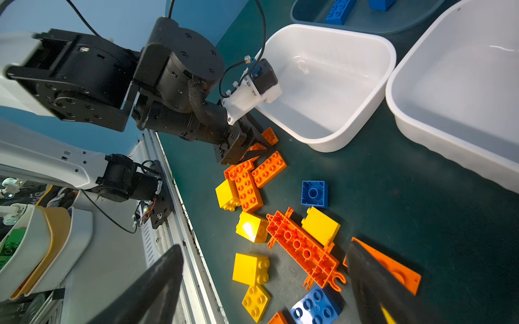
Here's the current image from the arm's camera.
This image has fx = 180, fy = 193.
Q: Which appears later when sweeping across the photo from right to left, the small blue brick located at x=334, y=18 or the small yellow square plastic brick located at x=251, y=265?
A: The small yellow square plastic brick
Q: If the picture were gradually cropped from its right side, which of the small blue brick located at x=334, y=18 or the small yellow square plastic brick located at x=251, y=265 would survive longer?
A: The small yellow square plastic brick
